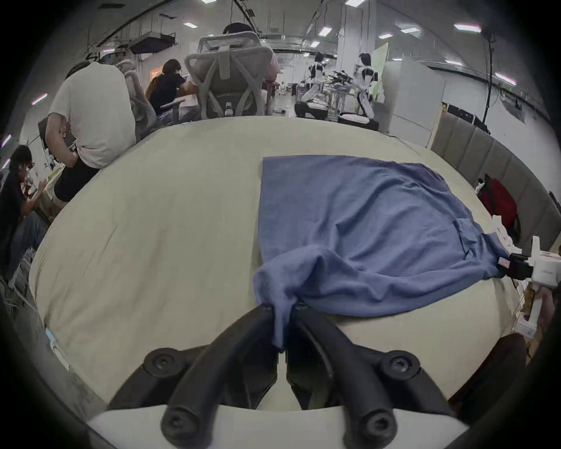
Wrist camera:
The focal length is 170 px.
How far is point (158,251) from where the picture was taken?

19.6 cm.

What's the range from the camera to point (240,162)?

38.0 cm.

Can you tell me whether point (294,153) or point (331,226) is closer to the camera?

Point (331,226).

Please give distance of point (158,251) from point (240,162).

27.6 cm.

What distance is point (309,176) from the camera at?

32.4 cm.

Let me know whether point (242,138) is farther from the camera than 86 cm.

No.

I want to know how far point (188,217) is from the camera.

24.7 cm.

